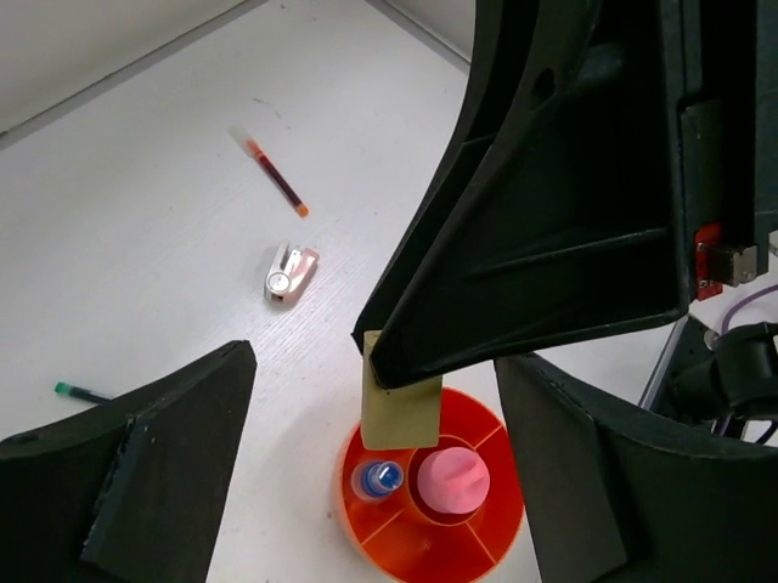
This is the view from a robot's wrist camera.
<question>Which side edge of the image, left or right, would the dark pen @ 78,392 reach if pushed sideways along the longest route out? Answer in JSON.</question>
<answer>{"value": "right"}</answer>
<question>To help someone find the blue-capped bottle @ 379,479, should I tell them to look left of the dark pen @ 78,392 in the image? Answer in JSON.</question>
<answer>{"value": "no"}</answer>
